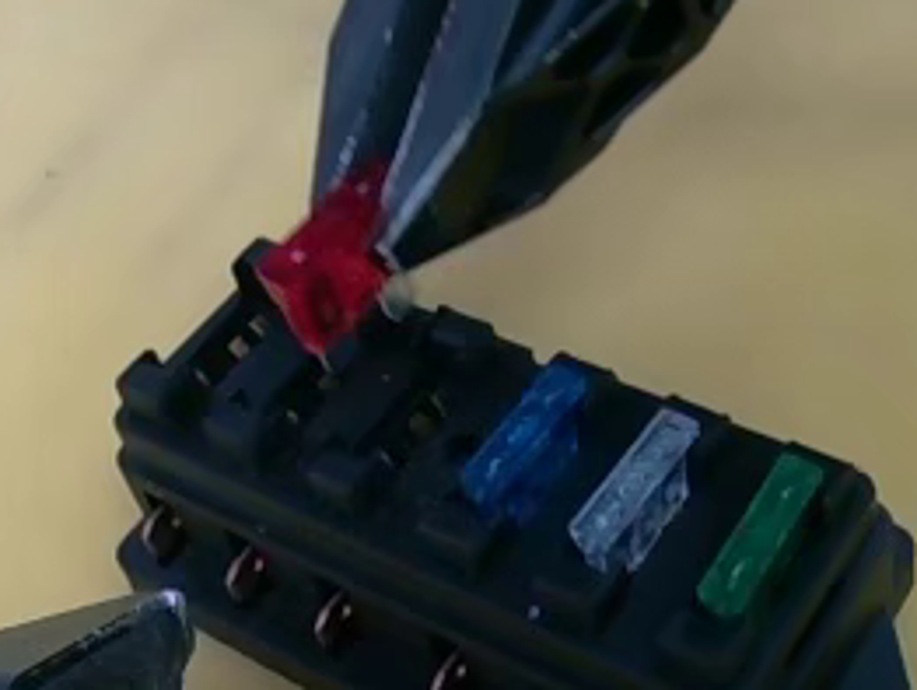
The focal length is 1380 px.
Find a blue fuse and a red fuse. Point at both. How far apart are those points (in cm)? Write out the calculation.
Blue fuse: pixel (530, 436), depth ≈ 14.6 cm
Red fuse: pixel (327, 274), depth ≈ 14.9 cm
Gap across the image ≈ 2.8 cm
Depth gap = 14.9 - 14.6 = 0.3 cm
Total distance = sqrt(gap across the image^2 + depth gap^2) = sqrt(2.8^2 + 0.3^2) = 2.8 cm
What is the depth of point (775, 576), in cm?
13.6
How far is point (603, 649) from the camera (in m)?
0.137
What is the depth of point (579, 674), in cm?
14.0
